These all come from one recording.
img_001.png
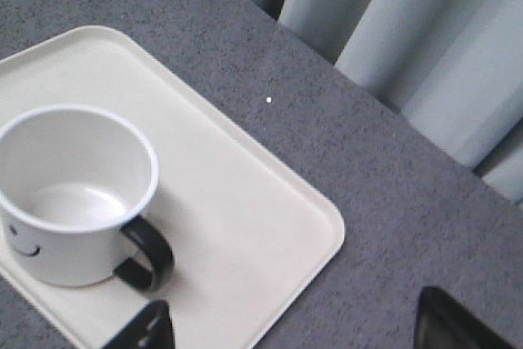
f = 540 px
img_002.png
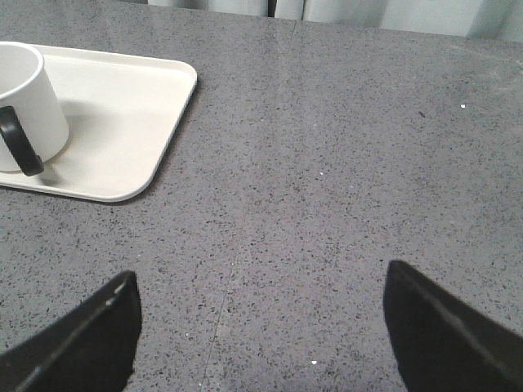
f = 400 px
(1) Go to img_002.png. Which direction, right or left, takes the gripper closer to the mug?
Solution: left
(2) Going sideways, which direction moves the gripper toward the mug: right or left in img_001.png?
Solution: left
